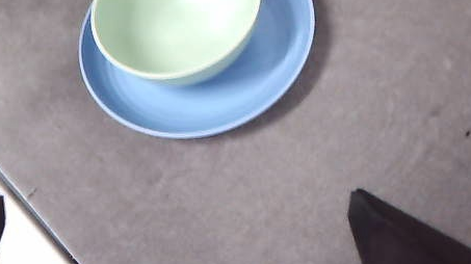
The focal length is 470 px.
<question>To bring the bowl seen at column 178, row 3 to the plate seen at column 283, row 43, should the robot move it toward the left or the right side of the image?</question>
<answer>right</answer>
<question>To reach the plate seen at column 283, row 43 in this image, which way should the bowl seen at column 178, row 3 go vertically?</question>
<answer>down</answer>
